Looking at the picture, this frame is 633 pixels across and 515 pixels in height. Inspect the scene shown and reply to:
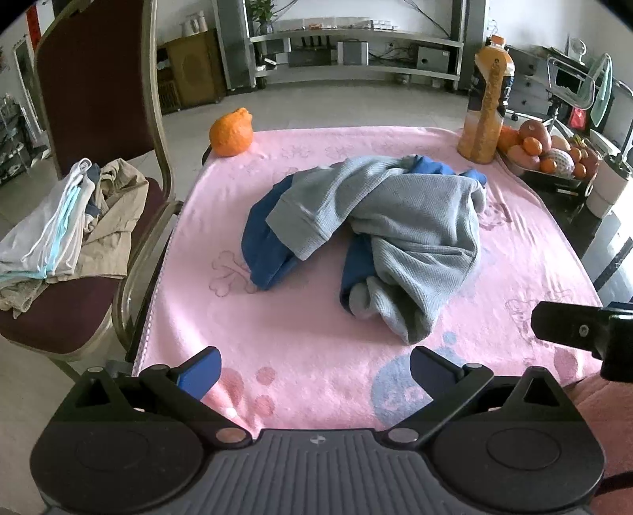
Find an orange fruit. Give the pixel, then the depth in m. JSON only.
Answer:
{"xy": [232, 133], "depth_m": 0.524}

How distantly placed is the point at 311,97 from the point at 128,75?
1.689 m

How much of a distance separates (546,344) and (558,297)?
0.094 metres

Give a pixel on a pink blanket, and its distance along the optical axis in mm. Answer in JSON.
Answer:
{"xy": [301, 349], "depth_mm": 313}

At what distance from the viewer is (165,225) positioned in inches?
18.19

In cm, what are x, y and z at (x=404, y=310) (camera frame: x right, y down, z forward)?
(9.1, 3.5, 30.3)

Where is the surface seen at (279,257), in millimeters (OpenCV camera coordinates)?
(-46, -23, 345)

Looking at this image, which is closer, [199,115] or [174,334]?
[174,334]

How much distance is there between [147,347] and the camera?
31.8cm

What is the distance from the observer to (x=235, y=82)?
74.53 inches

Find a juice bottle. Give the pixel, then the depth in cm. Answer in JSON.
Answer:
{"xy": [489, 103], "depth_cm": 42.3}

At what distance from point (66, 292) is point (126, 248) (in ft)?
0.389

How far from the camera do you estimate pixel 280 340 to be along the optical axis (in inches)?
12.63

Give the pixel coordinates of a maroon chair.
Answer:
(91, 99)

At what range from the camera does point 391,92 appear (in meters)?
1.823

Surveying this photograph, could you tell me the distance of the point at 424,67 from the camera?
69.01 inches

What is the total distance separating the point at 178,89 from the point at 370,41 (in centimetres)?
155.0

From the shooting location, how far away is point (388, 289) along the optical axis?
30.4 centimetres

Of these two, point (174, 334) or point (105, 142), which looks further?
point (105, 142)

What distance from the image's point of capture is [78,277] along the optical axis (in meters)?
0.319

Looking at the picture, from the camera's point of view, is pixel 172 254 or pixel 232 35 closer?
pixel 172 254
